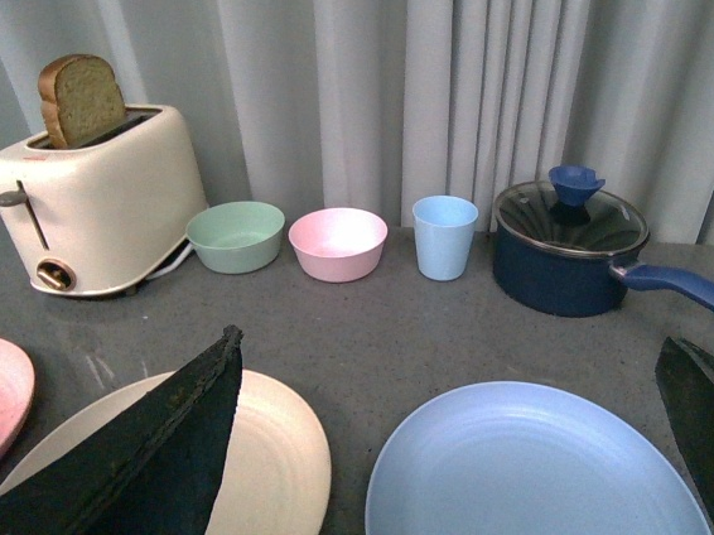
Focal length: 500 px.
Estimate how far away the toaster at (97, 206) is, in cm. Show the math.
Actual size ≈ 21.4 cm
Opposite edges: (10, 234), (198, 175)
Apparent size = √((198 − 10)² + (234 − 175)²) = 197 px
Depth = focal length × actual size ÷ apparent size = 500 × 21.4 ÷ 197 = 54.3 cm
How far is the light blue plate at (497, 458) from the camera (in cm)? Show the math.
Actual size ≈ 21.3 cm
Opposite edges: (379, 458), (665, 458)
Apparent size = 665 − 379 = 286 px
Depth = focal length × actual size ÷ apparent size = 500 × 21.3 ÷ 286 = 37.2 cm
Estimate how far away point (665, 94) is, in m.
0.59
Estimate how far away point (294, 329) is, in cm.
51.7
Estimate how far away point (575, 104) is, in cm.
61.7
